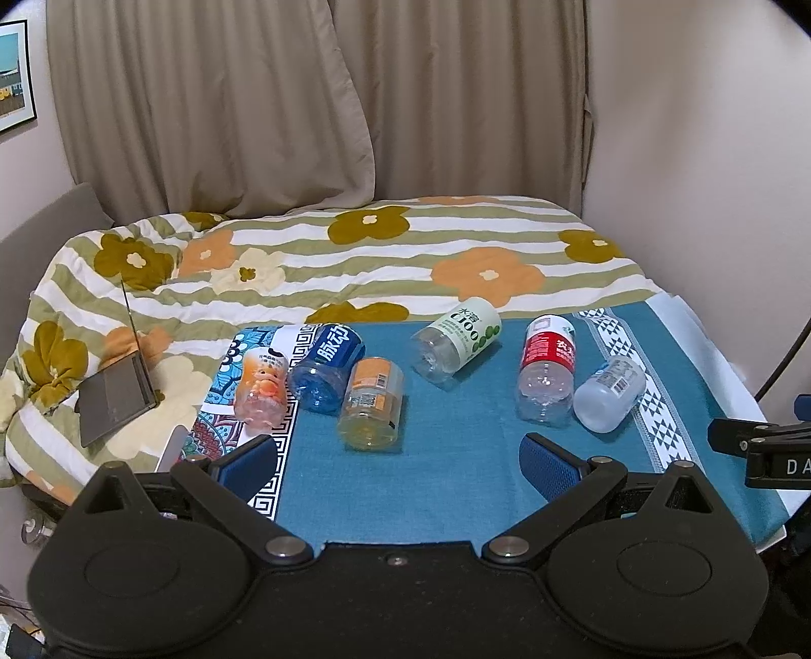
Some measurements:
Question: The orange cup seen at [371, 403] and the green-label cup seen at [457, 345]: which of them is farther from the lens?
Answer: the green-label cup

Question: Exceeds 2.4 cm in width: the orange cup seen at [371, 403]?
Answer: yep

Question: how far away is the blue cup seen at [326, 364] from the green-label cup seen at [457, 345]
[centimetres]
Answer: 14.0 cm

Question: What is the longest dimension of the orange cup seen at [371, 403]? [centimetres]
Answer: 9.4 cm

Question: What is the Euclidean distance between the orange cup seen at [371, 403] and the pink cup seen at [261, 387]? [centimetres]
Answer: 11.9 cm

